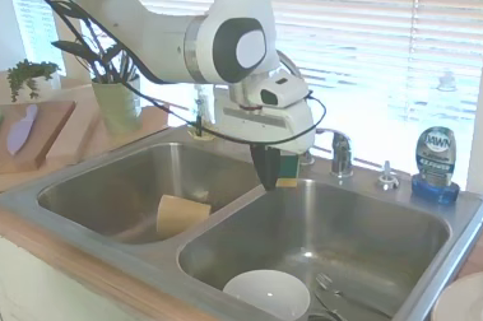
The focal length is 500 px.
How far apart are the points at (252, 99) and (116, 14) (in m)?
0.227
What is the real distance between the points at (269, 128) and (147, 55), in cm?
21.4
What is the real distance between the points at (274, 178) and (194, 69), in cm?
27.0
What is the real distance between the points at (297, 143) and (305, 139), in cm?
1.3
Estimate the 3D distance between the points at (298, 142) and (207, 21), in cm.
22.0
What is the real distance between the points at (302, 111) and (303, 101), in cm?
2.1
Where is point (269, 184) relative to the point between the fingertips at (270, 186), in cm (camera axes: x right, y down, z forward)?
-0.2, -0.5, -1.9
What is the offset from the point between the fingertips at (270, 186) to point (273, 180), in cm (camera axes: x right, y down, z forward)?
0.5, -1.2, -1.8
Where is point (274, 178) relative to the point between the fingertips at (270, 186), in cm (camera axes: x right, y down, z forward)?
0.7, -1.4, -1.6
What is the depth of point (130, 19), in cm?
64.3
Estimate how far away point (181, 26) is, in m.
0.665
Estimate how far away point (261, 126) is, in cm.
80.0
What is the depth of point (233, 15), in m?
0.663
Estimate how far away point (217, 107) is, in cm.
85.7
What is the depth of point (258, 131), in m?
0.812
